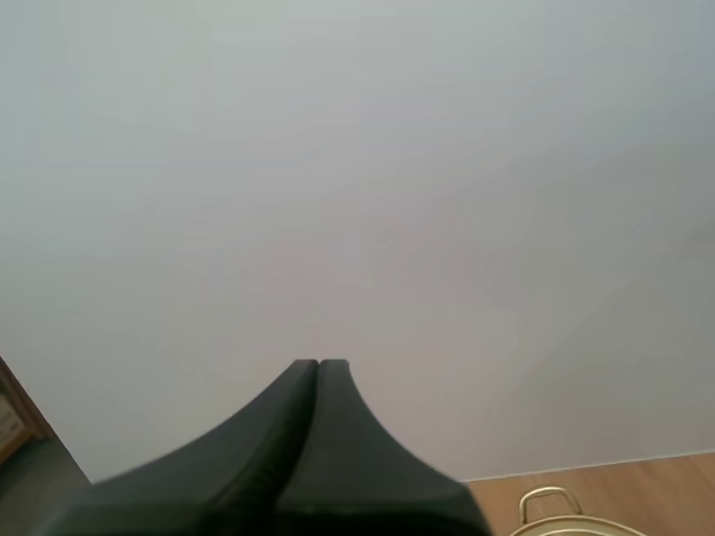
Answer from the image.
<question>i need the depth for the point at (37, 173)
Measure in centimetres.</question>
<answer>40.6</answer>
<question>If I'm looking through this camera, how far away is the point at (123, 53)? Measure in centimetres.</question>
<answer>36.0</answer>
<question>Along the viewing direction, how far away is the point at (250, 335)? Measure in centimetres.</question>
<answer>46.5</answer>
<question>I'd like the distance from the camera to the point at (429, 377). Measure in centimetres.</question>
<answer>47.2</answer>
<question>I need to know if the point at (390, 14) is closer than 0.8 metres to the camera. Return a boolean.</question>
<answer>true</answer>
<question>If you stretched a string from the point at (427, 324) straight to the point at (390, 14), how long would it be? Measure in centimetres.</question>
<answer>27.7</answer>
